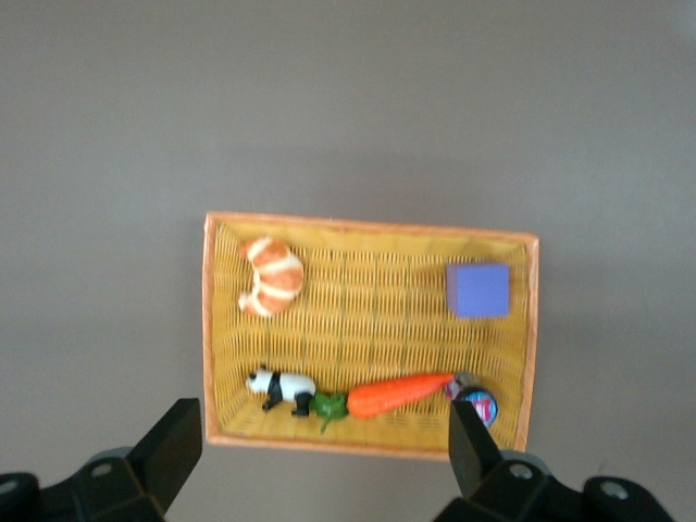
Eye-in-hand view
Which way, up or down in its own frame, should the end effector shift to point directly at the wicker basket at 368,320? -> Move the gripper down.
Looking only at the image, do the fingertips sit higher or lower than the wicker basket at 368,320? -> The fingertips are lower in the image.
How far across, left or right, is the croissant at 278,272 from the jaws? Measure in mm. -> Maybe 78 millimeters to the left.
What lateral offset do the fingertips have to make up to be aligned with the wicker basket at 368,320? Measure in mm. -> Looks like 32 millimeters to the right.
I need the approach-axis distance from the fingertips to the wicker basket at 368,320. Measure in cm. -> Looks like 39.5 centimeters.
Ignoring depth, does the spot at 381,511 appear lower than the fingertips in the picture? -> Yes.
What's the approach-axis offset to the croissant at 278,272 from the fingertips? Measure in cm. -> 34.8 centimeters forward.
